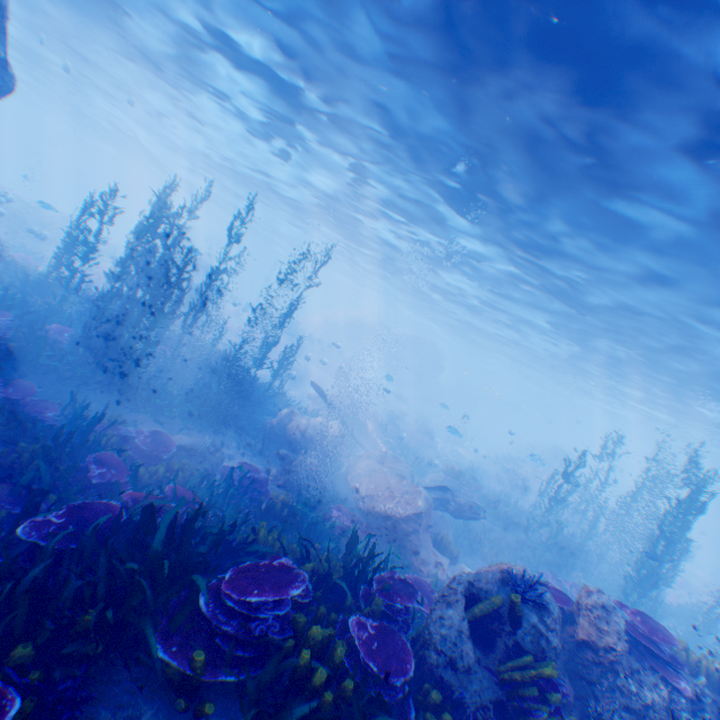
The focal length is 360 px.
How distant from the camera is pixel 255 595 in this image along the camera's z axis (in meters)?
4.05

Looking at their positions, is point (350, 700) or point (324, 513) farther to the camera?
point (324, 513)

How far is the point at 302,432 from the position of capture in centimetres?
1438

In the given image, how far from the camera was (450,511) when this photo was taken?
13406 mm

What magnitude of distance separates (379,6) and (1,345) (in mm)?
13181

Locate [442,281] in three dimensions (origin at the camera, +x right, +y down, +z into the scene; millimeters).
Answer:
(6521, -6166, 28391)

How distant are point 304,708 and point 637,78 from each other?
11474mm

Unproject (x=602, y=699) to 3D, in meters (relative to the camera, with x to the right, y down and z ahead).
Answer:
(3.97, 5.55, 5.89)

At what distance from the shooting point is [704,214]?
941 centimetres

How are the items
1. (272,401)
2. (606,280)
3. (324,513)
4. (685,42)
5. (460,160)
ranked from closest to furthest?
(685,42), (324,513), (460,160), (606,280), (272,401)

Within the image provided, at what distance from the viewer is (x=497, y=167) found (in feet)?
39.0

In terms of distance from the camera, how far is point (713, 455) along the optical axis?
37531mm

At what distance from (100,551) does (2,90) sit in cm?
1382

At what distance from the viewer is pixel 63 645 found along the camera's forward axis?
376 centimetres

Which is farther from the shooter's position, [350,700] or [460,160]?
[460,160]

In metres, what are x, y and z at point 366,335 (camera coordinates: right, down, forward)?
(0.73, -2.84, 42.22)

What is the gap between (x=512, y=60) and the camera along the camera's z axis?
8141 mm

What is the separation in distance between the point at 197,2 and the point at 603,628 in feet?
65.0

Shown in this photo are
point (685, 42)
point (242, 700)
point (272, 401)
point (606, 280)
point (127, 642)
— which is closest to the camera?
point (242, 700)

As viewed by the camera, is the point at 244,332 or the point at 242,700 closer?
the point at 242,700

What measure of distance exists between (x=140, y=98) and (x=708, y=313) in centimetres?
3375

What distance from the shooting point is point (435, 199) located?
53.2 ft

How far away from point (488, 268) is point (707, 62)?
14442mm
